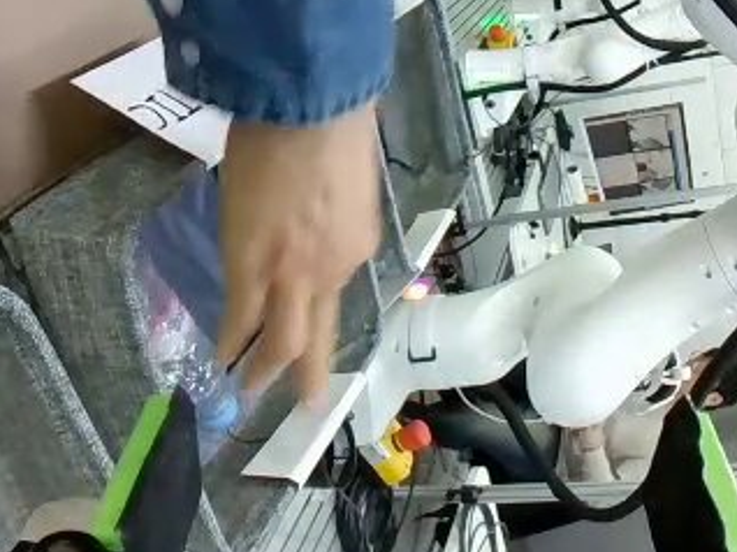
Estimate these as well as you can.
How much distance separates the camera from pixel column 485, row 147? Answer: I'd estimate 6.8ft.
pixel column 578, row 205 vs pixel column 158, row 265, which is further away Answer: That would be pixel column 578, row 205.
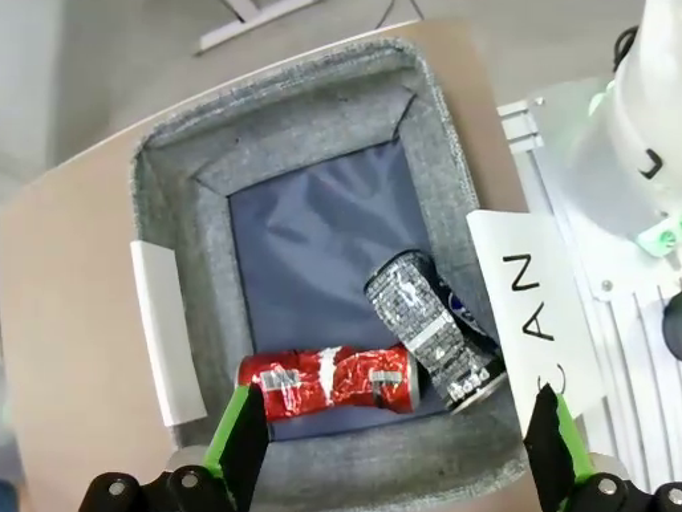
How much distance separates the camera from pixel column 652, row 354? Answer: I'd estimate 1.4ft.
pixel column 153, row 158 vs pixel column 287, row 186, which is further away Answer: That would be pixel column 287, row 186.
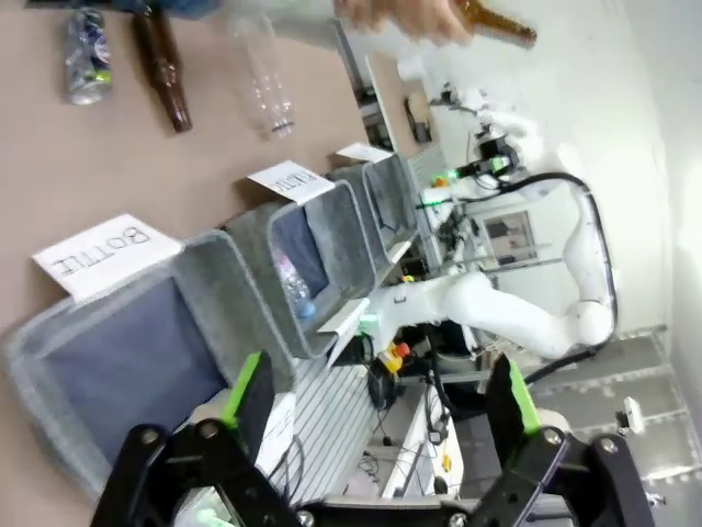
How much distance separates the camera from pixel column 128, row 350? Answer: I'd estimate 1.3ft.
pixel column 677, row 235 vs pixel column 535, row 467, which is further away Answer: That would be pixel column 677, row 235.
